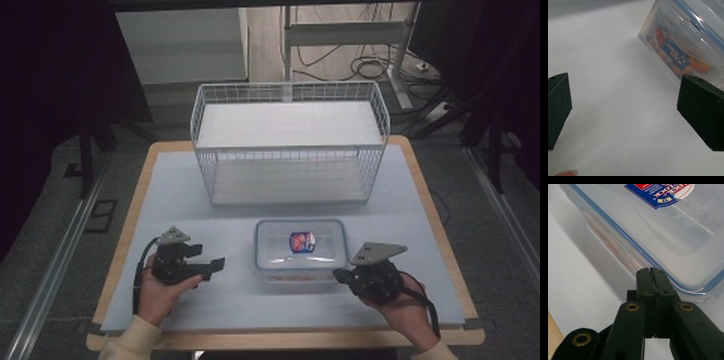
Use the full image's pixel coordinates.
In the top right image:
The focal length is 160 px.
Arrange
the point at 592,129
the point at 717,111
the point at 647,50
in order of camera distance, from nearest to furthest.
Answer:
the point at 717,111
the point at 592,129
the point at 647,50

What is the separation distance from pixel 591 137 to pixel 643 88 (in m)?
0.076

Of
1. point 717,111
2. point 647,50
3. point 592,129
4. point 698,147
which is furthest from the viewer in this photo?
point 647,50

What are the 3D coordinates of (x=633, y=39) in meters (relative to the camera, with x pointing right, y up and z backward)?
(-0.004, 0.063, -0.207)

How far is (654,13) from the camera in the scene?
17.9 centimetres

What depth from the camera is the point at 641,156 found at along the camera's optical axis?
138mm

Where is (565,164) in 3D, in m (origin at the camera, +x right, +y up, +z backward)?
(-0.052, -0.057, -0.112)

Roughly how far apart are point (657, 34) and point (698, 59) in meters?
0.056

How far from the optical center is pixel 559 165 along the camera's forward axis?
0.110 metres

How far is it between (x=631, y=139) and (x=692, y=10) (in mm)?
128

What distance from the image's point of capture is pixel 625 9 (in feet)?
0.761

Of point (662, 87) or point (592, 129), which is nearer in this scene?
point (592, 129)

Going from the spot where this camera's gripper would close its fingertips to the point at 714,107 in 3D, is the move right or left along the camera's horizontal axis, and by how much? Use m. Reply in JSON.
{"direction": "right", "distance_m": 0.049}

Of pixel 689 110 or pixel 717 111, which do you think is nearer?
pixel 717 111

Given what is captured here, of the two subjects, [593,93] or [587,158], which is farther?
[593,93]

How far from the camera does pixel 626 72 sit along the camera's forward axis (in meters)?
0.177

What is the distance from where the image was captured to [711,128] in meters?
0.087

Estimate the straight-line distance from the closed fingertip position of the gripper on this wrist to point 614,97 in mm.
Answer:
52

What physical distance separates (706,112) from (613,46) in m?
0.133

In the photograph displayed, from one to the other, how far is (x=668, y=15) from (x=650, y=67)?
0.059m

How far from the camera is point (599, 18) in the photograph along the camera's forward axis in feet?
0.661

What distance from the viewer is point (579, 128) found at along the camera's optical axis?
0.420ft

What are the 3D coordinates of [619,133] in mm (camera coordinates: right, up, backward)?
(-15, -41, -140)

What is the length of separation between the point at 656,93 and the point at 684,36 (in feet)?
0.211

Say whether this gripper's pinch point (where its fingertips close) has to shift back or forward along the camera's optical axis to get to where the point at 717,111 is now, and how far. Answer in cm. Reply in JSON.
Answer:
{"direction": "back", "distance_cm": 2.5}

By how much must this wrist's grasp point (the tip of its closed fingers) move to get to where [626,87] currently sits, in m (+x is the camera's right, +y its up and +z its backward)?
(0.000, -0.004, -0.060)

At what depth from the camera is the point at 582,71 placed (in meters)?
0.155
